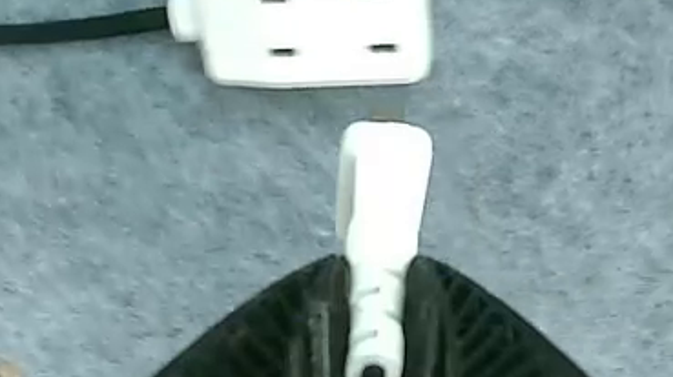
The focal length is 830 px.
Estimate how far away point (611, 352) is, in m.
0.240
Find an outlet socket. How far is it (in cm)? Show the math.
Pixel: (309, 11)
Edges: (170, 21), (429, 7)
Span in pixels = √((429 - 170)² + (21 - 7)²) = 259 px
Real span ≈ 6.3 cm
Depth = focal length × real span / span in pixels = 830 × 6.3 / 259 = 20.2 cm
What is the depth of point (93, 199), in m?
0.226
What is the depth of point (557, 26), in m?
0.203
